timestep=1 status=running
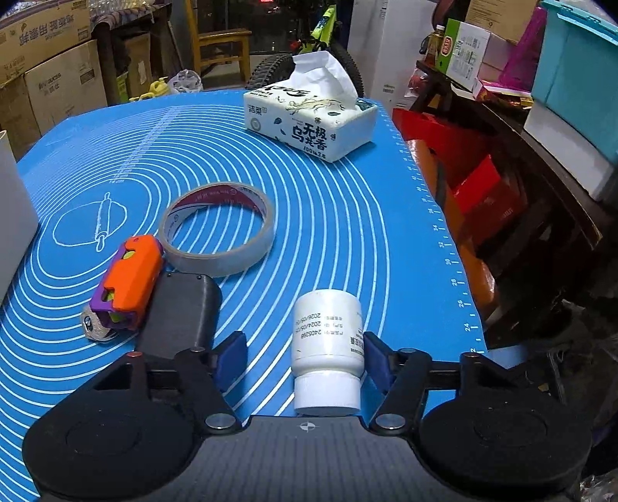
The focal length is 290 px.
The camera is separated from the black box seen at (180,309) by 16.5 centimeters.
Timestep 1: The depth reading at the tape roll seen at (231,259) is 18.9 centimeters.
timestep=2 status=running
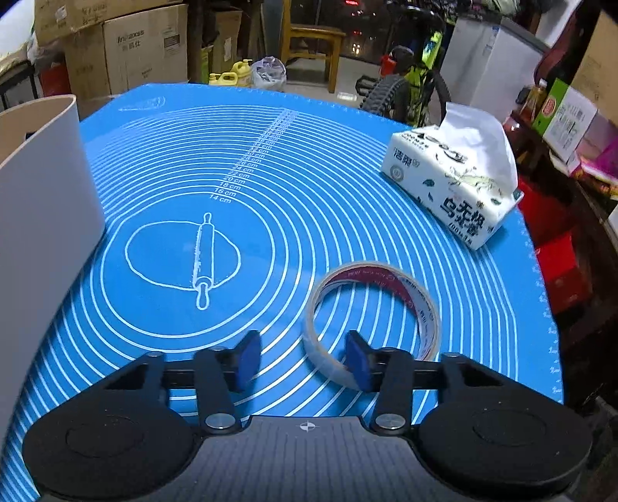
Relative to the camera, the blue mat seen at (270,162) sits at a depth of 28.6 centimeters.
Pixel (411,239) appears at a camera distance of 24.4 centimeters.
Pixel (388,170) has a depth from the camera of 28.9 centimeters.
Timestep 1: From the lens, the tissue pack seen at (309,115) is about 26.3 centimeters away.
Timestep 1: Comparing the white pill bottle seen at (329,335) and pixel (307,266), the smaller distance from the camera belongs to the white pill bottle seen at (329,335).
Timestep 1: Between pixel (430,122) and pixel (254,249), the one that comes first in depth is pixel (254,249).
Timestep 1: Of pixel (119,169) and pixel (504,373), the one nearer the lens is pixel (504,373).
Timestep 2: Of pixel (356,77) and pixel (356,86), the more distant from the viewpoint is pixel (356,77).
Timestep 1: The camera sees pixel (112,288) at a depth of 15.2 centimeters.
